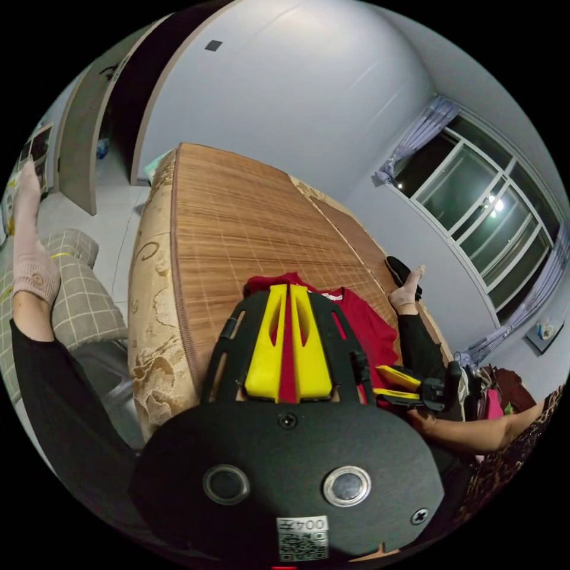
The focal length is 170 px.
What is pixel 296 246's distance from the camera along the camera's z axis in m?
0.541

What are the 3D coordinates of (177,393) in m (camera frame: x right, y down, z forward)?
(-0.144, 0.136, 0.165)

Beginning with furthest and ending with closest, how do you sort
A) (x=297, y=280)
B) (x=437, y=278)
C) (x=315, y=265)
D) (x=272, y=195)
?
1. (x=437, y=278)
2. (x=272, y=195)
3. (x=315, y=265)
4. (x=297, y=280)

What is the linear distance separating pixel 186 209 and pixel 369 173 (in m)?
2.825

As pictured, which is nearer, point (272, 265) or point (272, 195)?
point (272, 265)

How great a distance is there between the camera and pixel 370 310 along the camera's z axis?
1.784 feet

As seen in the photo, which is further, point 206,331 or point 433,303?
point 433,303

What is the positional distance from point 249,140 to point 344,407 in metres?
1.925

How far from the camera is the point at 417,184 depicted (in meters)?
1.676

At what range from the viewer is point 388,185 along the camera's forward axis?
6.381ft

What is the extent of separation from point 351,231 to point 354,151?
63.29 inches

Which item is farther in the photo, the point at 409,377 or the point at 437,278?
the point at 437,278

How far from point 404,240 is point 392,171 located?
42.22 inches

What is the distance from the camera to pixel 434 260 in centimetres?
164.0

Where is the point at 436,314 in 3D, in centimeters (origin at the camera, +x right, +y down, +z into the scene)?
(192.2, 32.4, 163.9)

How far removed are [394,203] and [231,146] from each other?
2202 mm

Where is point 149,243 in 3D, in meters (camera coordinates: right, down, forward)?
(-0.288, -0.098, 0.273)

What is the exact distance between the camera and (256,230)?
1.545 feet

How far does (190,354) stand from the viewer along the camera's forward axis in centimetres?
20.0

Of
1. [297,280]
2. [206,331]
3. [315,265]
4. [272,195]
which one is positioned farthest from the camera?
[272,195]

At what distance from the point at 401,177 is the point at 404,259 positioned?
4.273 feet

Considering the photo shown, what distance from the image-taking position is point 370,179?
2106 millimetres

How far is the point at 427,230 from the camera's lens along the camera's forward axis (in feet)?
5.444
